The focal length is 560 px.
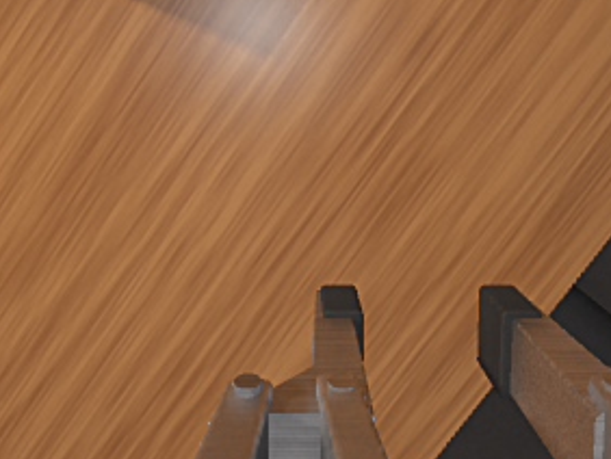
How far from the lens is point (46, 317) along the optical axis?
0.887 ft

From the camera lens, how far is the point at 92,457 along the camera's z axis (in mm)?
292

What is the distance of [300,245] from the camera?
26.2 cm

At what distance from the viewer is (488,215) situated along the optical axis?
25.9cm

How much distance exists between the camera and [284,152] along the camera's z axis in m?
0.249
